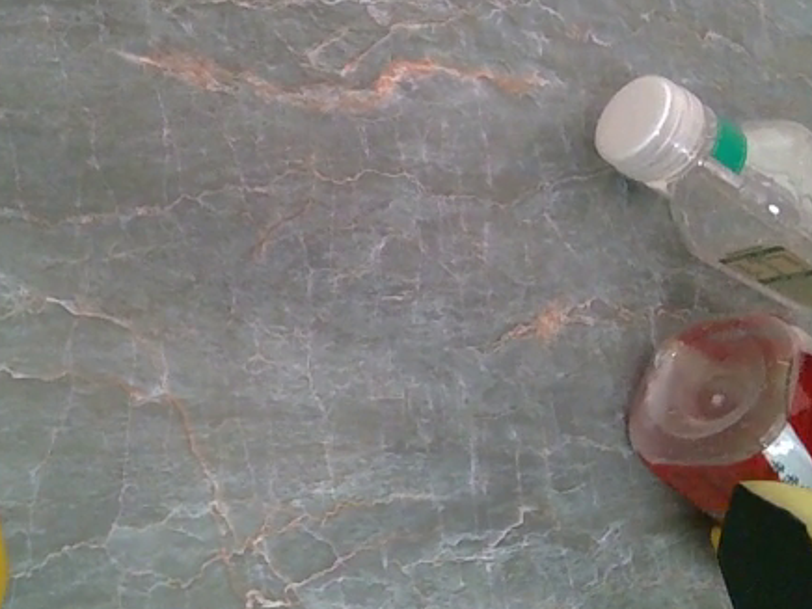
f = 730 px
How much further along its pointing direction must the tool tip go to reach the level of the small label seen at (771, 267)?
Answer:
Approximately 210 mm.
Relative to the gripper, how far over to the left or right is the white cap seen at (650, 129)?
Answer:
Right 112 mm.
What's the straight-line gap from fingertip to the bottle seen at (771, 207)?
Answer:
Approximately 274 mm.
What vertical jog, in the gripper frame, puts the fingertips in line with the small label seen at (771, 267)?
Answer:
Down 69 mm.
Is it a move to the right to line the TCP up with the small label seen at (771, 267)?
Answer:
Yep.
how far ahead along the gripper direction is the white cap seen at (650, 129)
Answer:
Approximately 208 mm.
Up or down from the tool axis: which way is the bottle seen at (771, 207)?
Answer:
Down.
